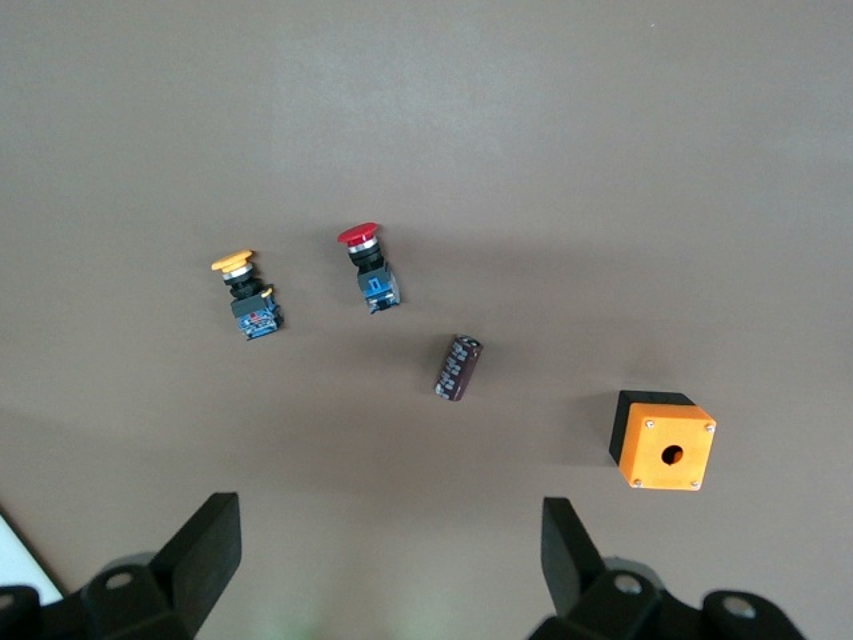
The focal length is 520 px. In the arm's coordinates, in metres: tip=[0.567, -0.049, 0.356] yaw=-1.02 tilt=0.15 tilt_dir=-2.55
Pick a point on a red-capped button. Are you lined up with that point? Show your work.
Red-capped button: pixel (360, 234)
Spot straight below the gripper: (412, 288)
Gap right in the picture ≈ -0.045 m
Gap up in the picture ≈ 0.057 m
Picture right, in the arm's axes = (cos(yaw), sin(yaw)) = (cos(-1.02), sin(-1.02)) = (0.523, -0.852)
Picture up, in the arm's axes = (-sin(yaw), cos(yaw)) = (0.852, 0.523)
Move = gap right · picture right + gap up · picture up = -0.045 · (0.523, -0.852) + 0.057 · (0.852, 0.523) = (0.025, 0.068) m
New position = tip + move = (0.567, -0.049) + (0.025, 0.068) = (0.592, 0.019) m
Length of the move = √(0.025² + 0.068²) = 0.072 m
Lined up (within 0.02 m)? 0.072 ≥ 0.02, so no
